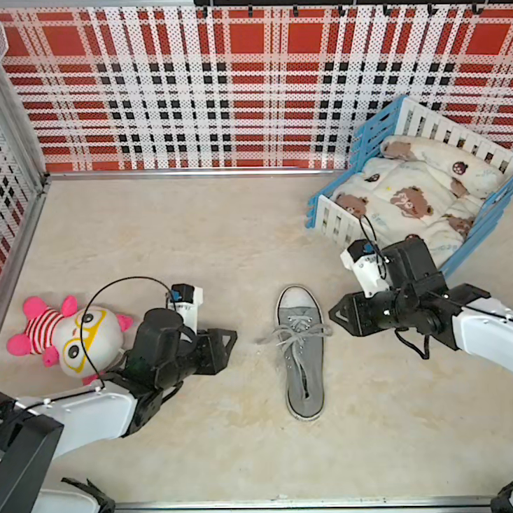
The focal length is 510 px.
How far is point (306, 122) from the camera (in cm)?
119.6
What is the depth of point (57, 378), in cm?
90.3
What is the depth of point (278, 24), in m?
0.99
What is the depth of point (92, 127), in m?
1.21
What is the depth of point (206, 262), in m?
1.08
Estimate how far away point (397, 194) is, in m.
1.05
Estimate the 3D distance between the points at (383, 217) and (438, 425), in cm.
39.4
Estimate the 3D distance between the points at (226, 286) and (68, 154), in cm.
54.9
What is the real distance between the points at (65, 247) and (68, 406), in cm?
62.0
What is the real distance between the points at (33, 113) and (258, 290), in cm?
66.3
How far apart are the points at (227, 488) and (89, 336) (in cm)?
33.9
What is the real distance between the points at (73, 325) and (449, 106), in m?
0.91
